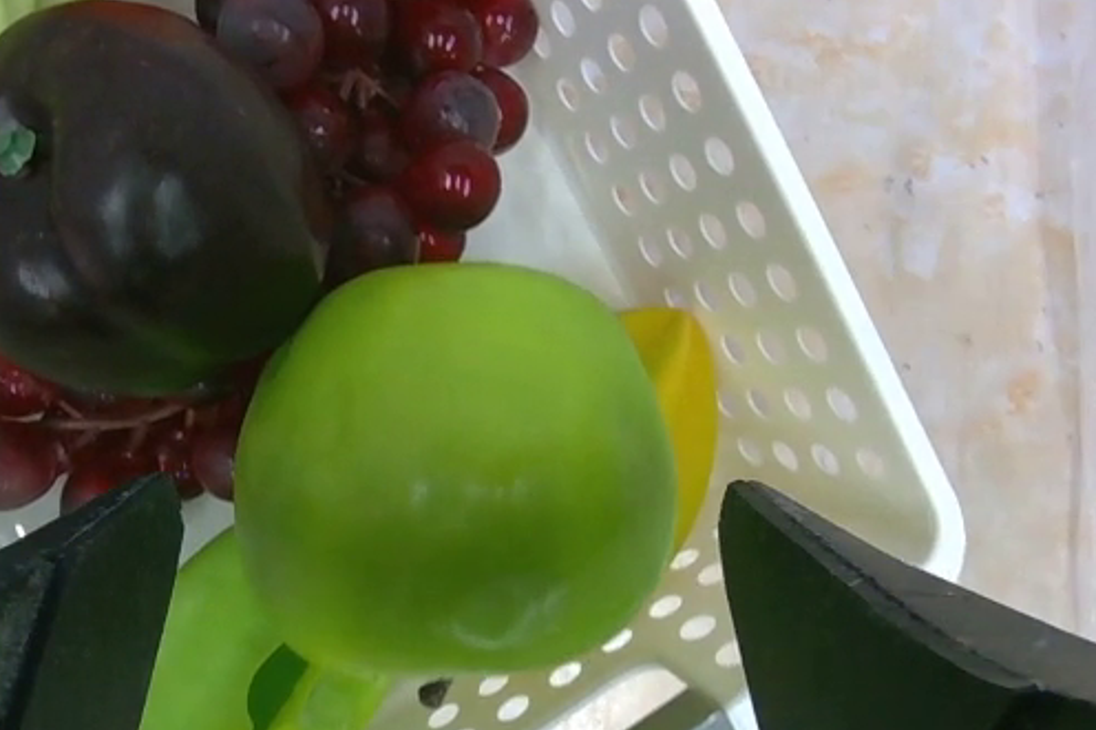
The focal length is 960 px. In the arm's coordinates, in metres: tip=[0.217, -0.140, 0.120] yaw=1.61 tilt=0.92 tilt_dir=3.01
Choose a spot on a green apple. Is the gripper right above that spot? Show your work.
Green apple: at (456, 454)
Spot straight below the gripper: (442, 507)
Offset right in the picture ≈ 0.000 m
Offset up in the picture ≈ 0.009 m
Picture right, in the arm's axes = (cos(yaw), sin(yaw)) = (cos(1.61), sin(1.61)) = (-0.039, 0.999)
Picture up, in the arm's axes = (-sin(yaw), cos(yaw)) = (-0.999, -0.039)
Move = offset right · picture right + offset up · picture up = 0.000 · (-0.039, 0.999) + 0.009 · (-0.999, -0.039) = (-0.009, 0.000) m
Target = tip + move = (0.217, -0.140) + (-0.009, 0.000) = (0.208, -0.140) m
Length of the move = √((-0.009)² + 0.000²) = 0.009 m
Lined up (within 0.02 m)? 0.009 < 0.02, so yes
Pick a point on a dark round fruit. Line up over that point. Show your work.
Dark round fruit: at (449, 182)
Spot straight below the gripper: (442, 507)
Offset right in the picture ≈ 0.010 m
Offset up in the picture ≈ 0.062 m
Picture right, in the arm's axes = (cos(yaw), sin(yaw)) = (cos(1.61), sin(1.61)) = (-0.039, 0.999)
Picture up, in the arm's axes = (-sin(yaw), cos(yaw)) = (-0.999, -0.039)
Move = offset right · picture right + offset up · picture up = 0.010 · (-0.039, 0.999) + 0.062 · (-0.999, -0.039) = (-0.062, 0.008) m
Target = tip + move = (0.217, -0.140) + (-0.062, 0.008) = (0.155, -0.132) m
Length of the move = √((-0.062)² + 0.008²) = 0.063 m
Lined up already (within 0.02 m)? 0.063 ≥ 0.02, so no
